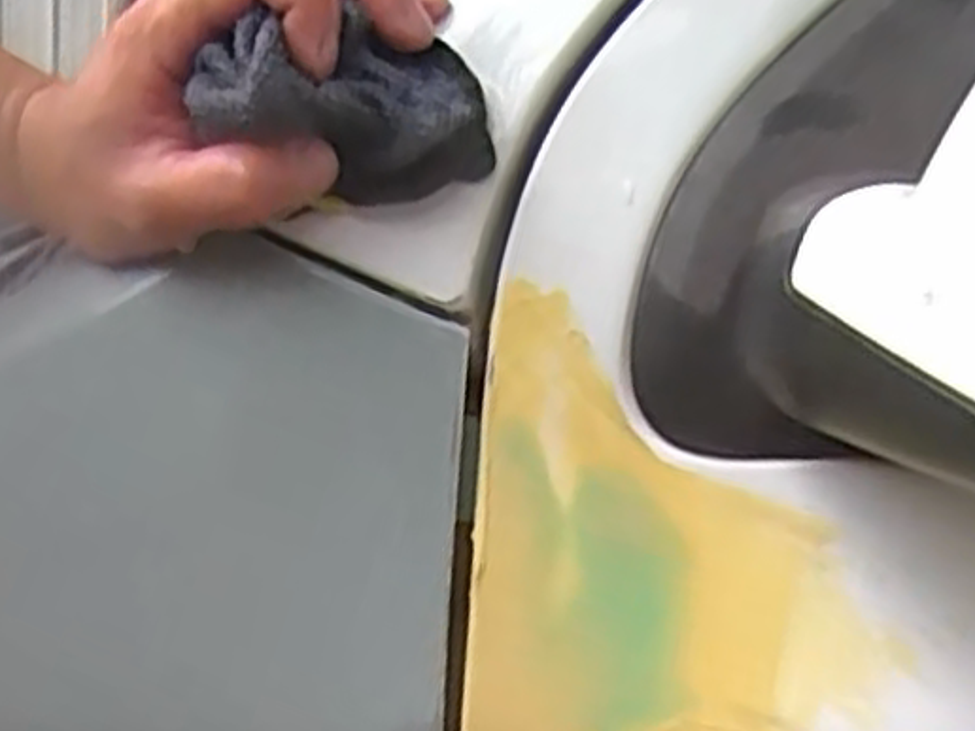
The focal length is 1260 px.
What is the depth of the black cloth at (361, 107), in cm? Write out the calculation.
Opposite edges: (205, 44), (495, 168)
Physical size: about 8.4 cm
Size in pixels = sqrt((495 - 205)^2 + (168 - 44)^2) = 315 px
Depth = focal length * physical size / size in pixels = 1260 * 8.4 / 315 = 33.6 cm
